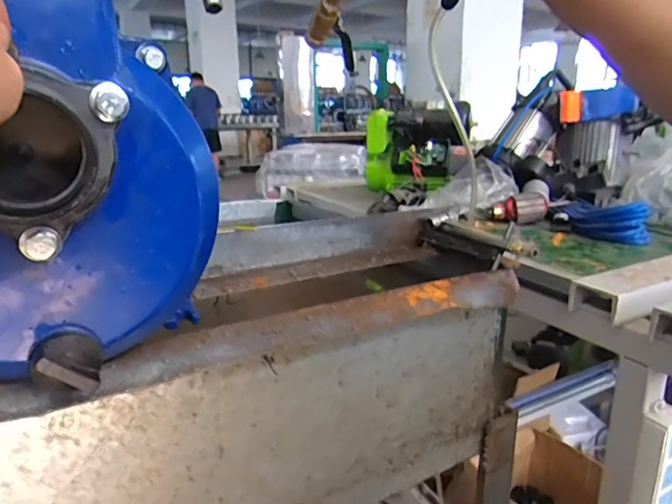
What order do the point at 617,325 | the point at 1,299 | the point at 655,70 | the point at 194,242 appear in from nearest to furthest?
the point at 1,299 < the point at 194,242 < the point at 655,70 < the point at 617,325

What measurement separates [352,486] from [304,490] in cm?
5.3

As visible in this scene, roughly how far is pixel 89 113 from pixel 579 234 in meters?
0.764

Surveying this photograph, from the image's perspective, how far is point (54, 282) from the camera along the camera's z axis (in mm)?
267

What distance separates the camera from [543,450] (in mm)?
1135

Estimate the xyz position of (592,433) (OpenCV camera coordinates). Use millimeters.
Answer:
(720, 510, 1386)

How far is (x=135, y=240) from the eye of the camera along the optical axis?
0.927 feet

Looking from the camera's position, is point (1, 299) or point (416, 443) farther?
point (416, 443)

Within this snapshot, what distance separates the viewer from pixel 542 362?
169.2 centimetres

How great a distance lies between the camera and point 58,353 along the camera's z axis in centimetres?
27.0

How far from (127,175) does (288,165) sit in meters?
2.623

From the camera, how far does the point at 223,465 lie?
394mm

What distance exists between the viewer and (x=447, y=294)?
44.5 cm

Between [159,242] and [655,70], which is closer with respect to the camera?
[159,242]

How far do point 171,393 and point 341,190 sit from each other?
1024 mm

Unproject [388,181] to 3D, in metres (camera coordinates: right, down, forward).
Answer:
(0.119, -0.160, 1.124)

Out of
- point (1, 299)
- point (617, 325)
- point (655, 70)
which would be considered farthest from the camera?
point (617, 325)

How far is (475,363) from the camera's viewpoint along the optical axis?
52.9cm

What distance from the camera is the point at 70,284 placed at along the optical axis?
272 mm

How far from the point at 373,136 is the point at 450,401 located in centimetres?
70.5

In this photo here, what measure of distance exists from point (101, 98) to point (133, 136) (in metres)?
0.034

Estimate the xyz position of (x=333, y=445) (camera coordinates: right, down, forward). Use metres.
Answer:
(-0.002, 0.174, 0.449)

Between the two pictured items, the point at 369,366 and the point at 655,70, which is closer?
the point at 655,70
